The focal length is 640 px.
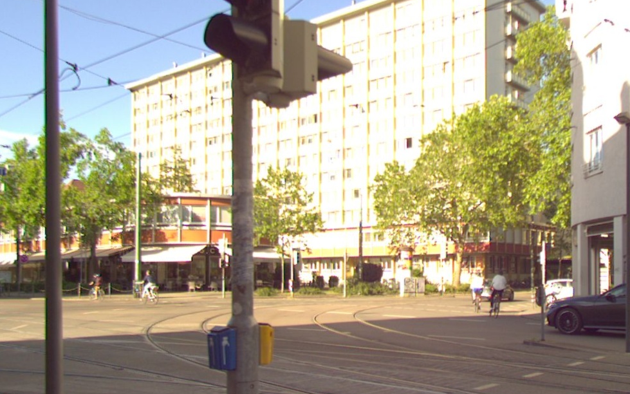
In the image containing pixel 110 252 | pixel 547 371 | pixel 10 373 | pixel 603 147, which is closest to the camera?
pixel 547 371

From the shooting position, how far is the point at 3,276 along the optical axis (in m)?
79.7

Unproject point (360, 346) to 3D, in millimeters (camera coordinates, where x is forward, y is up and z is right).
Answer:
(16475, -3782, 1201)

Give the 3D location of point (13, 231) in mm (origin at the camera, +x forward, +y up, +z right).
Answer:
(63966, -3337, -27988)

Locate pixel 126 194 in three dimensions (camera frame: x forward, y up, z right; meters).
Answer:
(53.09, 0.04, -14.65)

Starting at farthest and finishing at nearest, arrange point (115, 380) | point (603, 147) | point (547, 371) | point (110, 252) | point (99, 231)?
1. point (110, 252)
2. point (99, 231)
3. point (603, 147)
4. point (115, 380)
5. point (547, 371)

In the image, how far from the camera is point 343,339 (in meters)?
18.8

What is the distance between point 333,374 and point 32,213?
54526 millimetres

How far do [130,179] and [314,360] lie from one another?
145ft

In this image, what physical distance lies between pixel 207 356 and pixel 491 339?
306 inches

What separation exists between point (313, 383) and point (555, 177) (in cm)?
2776

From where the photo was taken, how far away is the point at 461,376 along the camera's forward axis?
416 inches

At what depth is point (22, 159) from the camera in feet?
219

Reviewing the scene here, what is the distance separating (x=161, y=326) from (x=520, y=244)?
5604 centimetres

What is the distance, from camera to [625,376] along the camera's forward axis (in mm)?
9686

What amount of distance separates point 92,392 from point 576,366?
8311mm

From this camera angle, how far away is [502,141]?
39.1 meters

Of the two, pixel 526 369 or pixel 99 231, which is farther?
pixel 99 231

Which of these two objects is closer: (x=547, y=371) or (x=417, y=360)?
(x=547, y=371)

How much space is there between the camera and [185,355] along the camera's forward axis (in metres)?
15.9

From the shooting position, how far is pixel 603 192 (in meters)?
20.7

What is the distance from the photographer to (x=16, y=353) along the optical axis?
18404 mm

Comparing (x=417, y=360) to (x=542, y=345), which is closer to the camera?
(x=417, y=360)
